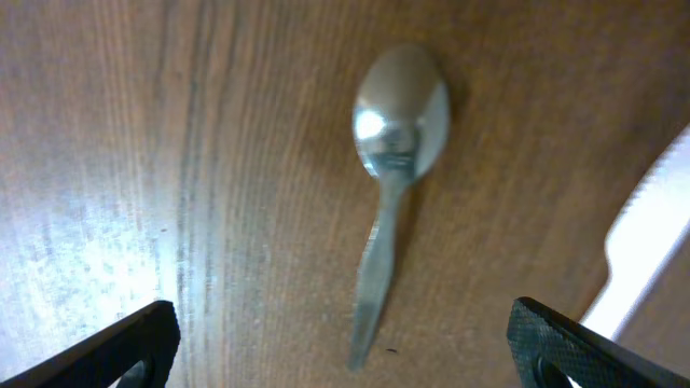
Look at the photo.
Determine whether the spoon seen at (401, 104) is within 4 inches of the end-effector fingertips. Yes.
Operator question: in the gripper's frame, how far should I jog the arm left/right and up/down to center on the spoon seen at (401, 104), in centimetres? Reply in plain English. To center the spoon seen at (401, 104) on the tool axis, the gripper moves 1.8 centimetres right and 5.0 centimetres up.
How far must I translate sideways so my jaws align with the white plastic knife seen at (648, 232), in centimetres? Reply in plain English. The lateral move that lines the hand up with the white plastic knife seen at (648, 232) is 11.4 centimetres right.
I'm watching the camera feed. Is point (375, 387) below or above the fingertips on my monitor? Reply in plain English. Point (375, 387) appears below the fingertips in the camera image.
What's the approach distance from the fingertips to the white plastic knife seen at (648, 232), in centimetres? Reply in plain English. Projected onto the approach axis, the distance from the fingertips to the white plastic knife seen at (648, 232) comes to 3.9 centimetres.
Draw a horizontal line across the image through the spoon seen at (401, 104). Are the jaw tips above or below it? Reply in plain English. In the image, the jaw tips are below the spoon seen at (401, 104).
